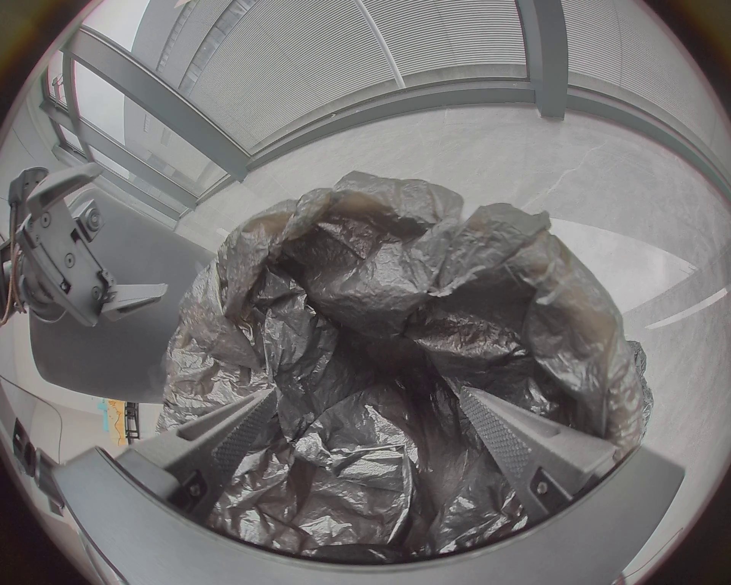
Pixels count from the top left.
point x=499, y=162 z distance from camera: 30.1 centimetres
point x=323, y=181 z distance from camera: 54.2 centimetres
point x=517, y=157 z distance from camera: 28.4 centimetres
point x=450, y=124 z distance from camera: 39.4 centimetres
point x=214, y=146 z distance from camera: 79.4 centimetres
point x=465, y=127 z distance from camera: 36.9 centimetres
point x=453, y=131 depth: 38.1 centimetres
